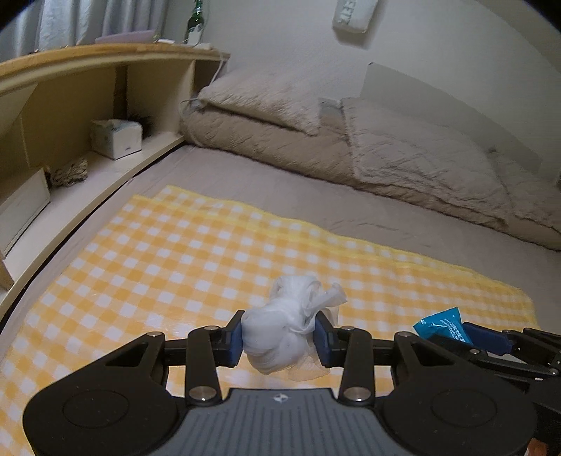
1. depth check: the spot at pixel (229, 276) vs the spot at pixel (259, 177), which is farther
the spot at pixel (259, 177)
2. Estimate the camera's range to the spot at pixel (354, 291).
~41.1 centimetres
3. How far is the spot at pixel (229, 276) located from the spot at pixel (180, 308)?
~9.0 centimetres
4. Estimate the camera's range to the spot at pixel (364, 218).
~60.5 centimetres
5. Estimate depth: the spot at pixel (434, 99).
~83.4 centimetres
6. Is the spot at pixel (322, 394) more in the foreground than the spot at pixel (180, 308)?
yep
